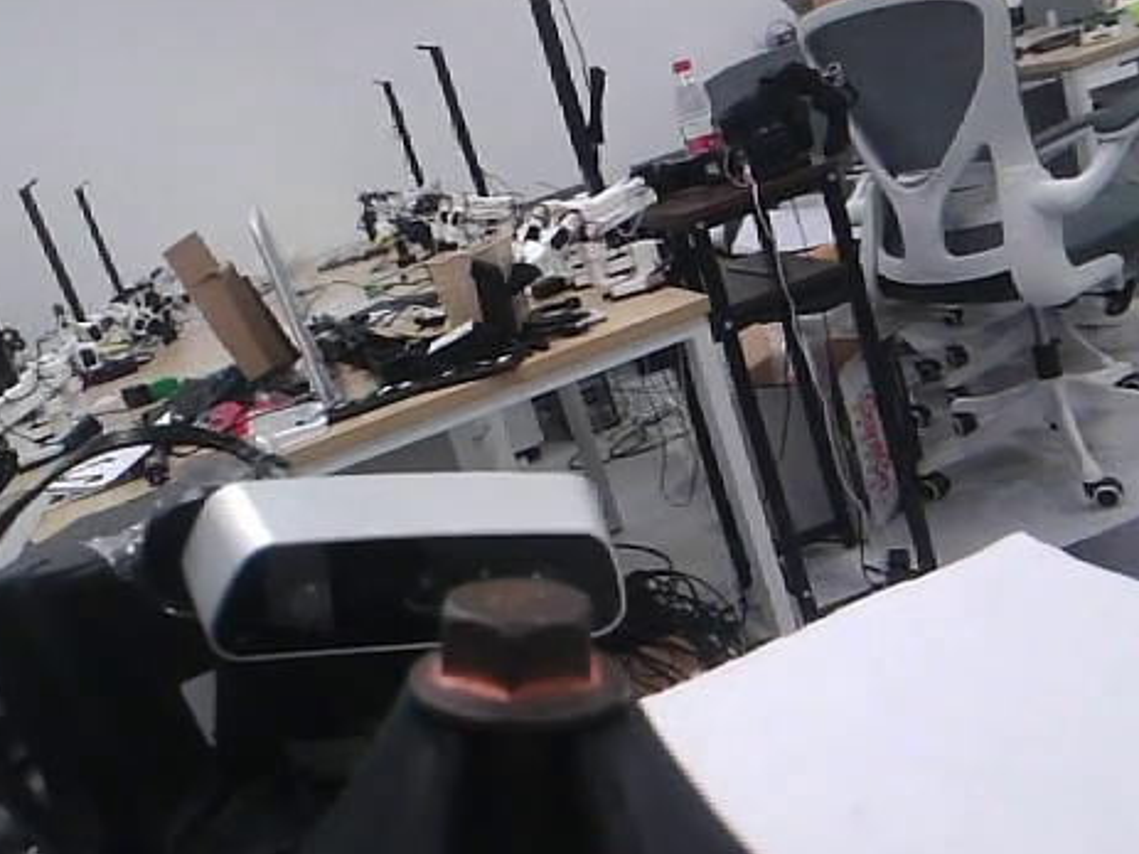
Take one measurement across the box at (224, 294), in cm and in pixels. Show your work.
True size ≈ 29.2 cm
Edge pixels: (185, 236), (274, 369)
Size in pixels = sqrt((274 - 185)^2 + (369 - 236)^2) = 160 px
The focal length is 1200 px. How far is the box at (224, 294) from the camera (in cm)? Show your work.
Distance from the camera = focal length * true size / size in pixels = 1200 * 29.2 / 160 = 219.0 cm
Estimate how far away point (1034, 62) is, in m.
3.247
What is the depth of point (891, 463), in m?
2.360
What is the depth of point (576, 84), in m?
2.128
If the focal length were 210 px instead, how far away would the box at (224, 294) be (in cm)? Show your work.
Distance from the camera = focal length * true size / size in pixels = 210 * 29.2 / 160 = 38.3 cm
